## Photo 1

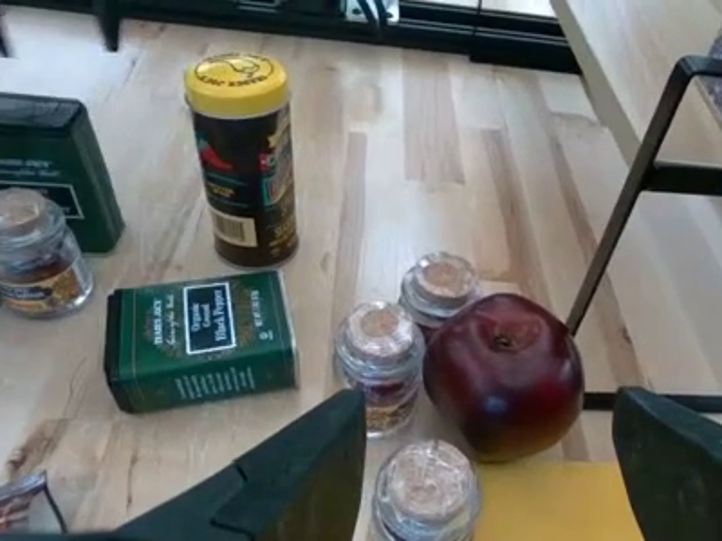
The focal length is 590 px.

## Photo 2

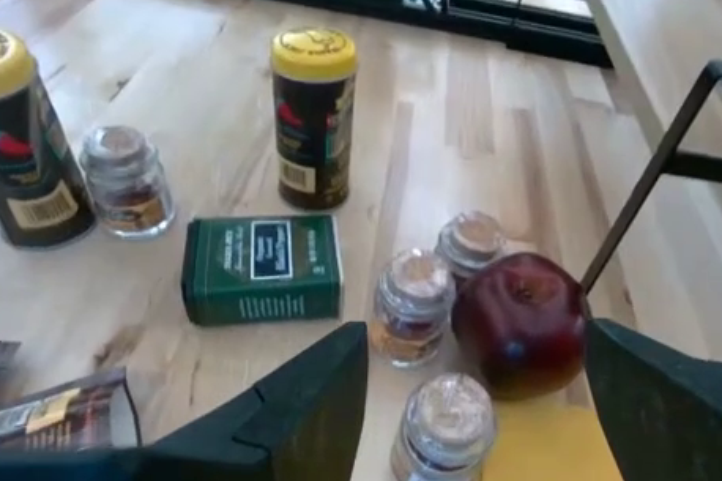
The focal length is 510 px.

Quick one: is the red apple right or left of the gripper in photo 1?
right
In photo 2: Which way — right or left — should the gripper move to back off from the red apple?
left
